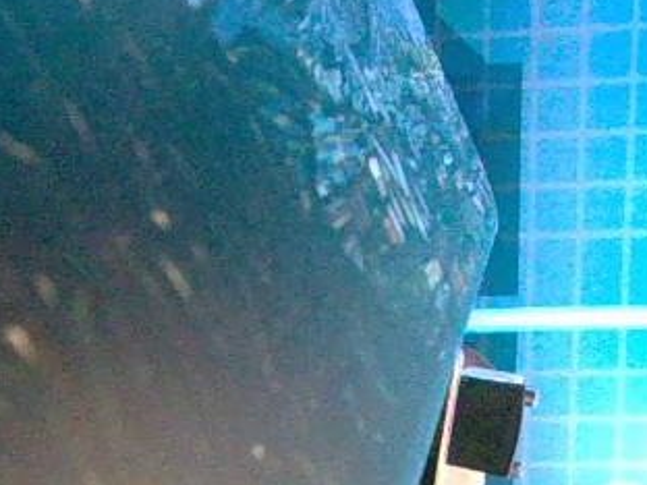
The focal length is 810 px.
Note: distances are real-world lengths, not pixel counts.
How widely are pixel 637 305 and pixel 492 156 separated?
0.159 metres

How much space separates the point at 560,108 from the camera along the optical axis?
2.113 ft

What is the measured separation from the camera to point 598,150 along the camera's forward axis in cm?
64.7

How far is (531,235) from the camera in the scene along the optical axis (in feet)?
2.131

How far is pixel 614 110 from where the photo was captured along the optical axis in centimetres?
64.5

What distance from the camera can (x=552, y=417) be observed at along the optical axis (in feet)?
2.164

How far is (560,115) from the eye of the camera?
644mm

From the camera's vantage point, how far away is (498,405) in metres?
0.205

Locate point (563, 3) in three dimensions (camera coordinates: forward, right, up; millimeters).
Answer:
(639, 171, 172)

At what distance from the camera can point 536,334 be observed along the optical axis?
0.655m

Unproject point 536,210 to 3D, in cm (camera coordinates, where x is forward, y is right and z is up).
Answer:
(64.8, 15.8, 2.3)

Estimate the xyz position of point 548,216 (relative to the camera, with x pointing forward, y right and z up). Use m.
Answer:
(0.649, 0.167, 0.018)

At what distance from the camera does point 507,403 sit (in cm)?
20.5
